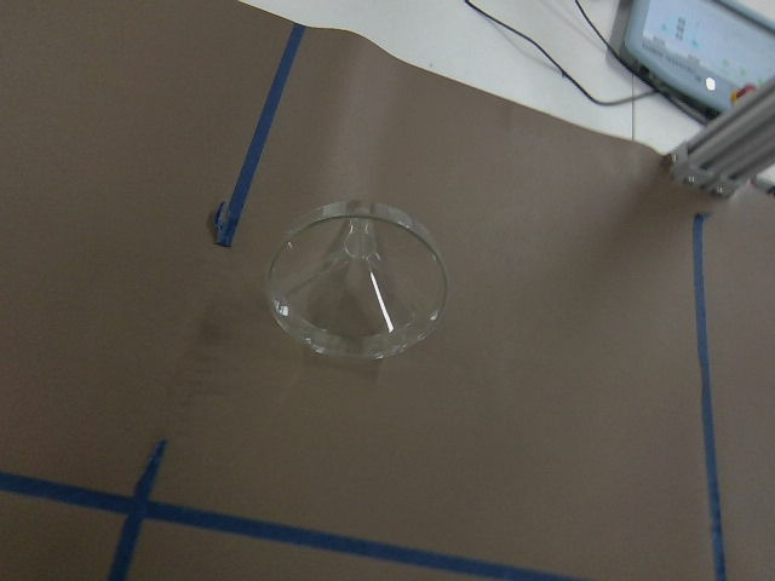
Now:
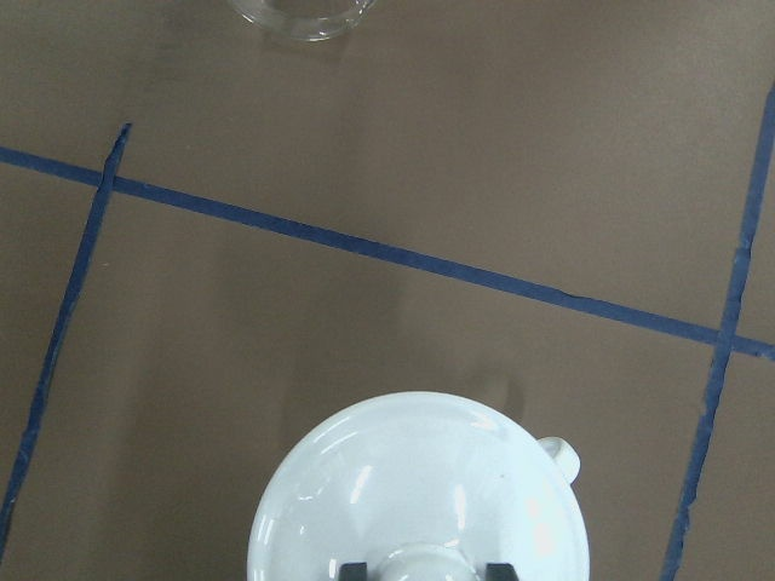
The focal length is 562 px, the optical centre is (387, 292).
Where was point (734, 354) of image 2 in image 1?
out of view
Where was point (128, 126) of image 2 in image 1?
[164, 444]
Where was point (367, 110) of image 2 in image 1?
[406, 419]
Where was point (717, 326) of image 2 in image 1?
out of view
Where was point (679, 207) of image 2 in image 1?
[665, 494]
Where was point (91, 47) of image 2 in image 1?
[124, 359]
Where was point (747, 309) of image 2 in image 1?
[730, 580]
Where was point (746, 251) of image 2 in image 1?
[717, 527]
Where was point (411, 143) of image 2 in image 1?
[448, 449]
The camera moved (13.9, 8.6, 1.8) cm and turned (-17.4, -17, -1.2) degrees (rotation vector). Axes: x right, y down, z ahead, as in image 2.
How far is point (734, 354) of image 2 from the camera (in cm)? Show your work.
Match in image 1: out of view, so can't triangulate
Estimated depth ~ 33.5 cm
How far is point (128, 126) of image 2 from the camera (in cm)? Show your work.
Match in image 1: (164, 444)
Lens distortion: small
With the camera's turn undone = (164, 444) rotated by (17.4, 17, 1.2) degrees = (345, 262)
Disparity in x = 345 - 128 = 217 px
Pixels from centre = 345 - 387 = -42 px
Depth = (focal length * move right - pixels from centre * move ahead) / disparity = (562 * 13.9 - (-42) * 1.8) / 217 = (7811.8 - (-75.6)) / 217 = 7887.4 / 217 = 36.3 cm
